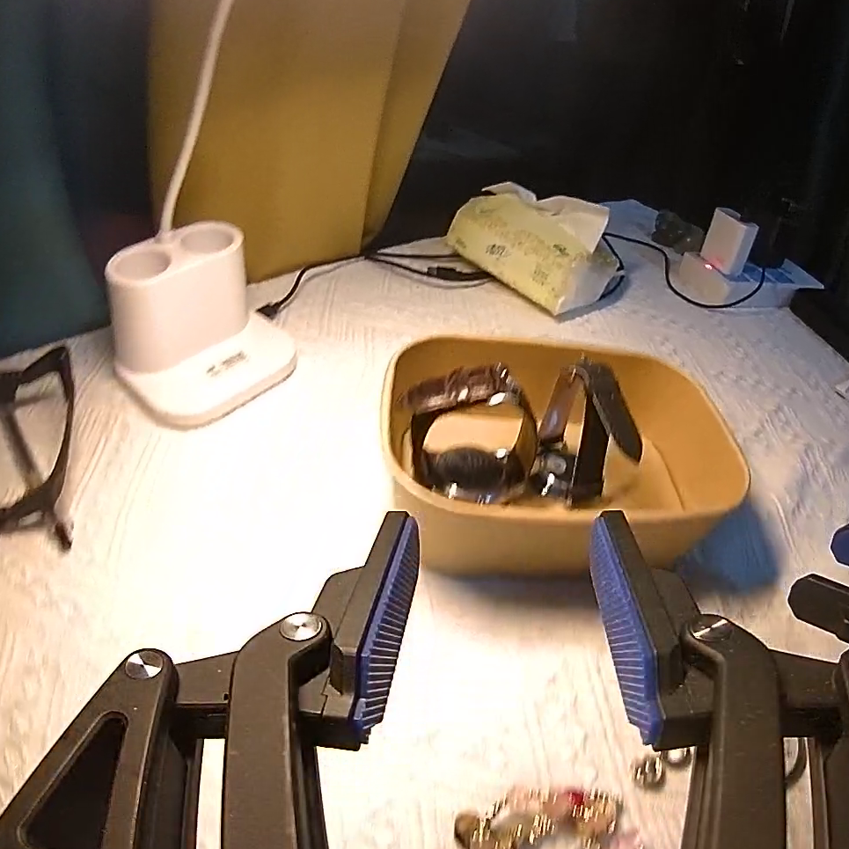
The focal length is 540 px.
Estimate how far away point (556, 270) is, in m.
0.392
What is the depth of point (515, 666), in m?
0.195
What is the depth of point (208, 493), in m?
0.227
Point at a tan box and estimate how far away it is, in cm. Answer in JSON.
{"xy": [722, 486], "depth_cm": 24.4}
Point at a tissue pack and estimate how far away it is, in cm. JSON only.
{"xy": [537, 248], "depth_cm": 39.8}
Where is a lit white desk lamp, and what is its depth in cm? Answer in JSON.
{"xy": [194, 327], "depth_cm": 27.5}
